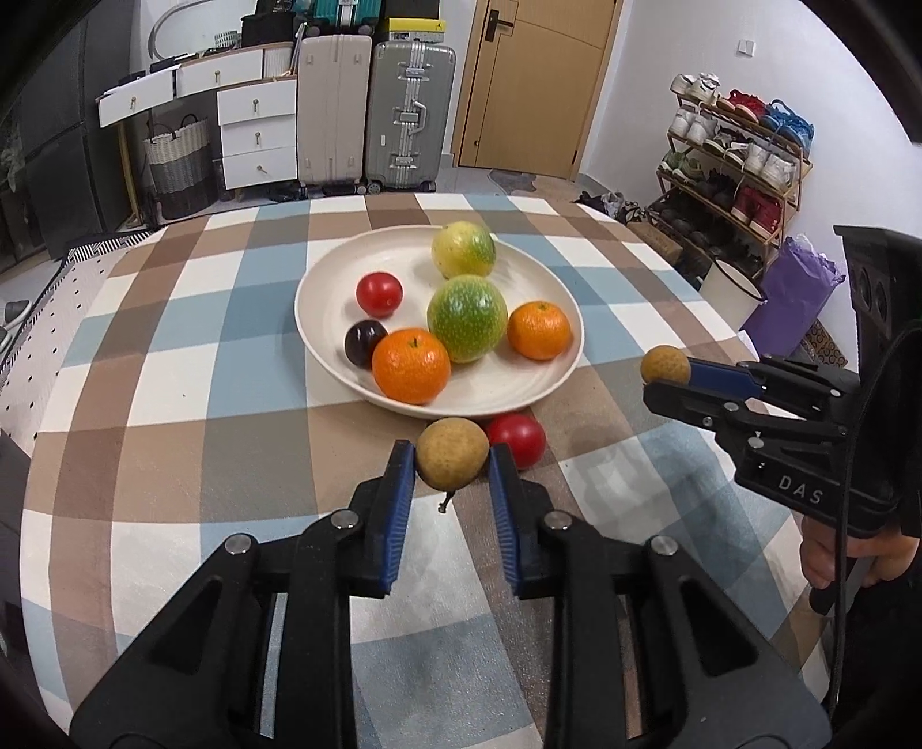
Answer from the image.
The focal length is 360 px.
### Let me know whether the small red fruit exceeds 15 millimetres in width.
Yes.

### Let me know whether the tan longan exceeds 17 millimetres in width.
Yes.

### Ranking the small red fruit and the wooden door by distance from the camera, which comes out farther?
The wooden door.

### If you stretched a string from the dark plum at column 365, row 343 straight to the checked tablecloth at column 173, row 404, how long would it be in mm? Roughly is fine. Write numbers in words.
One hundred thirty-seven millimetres.

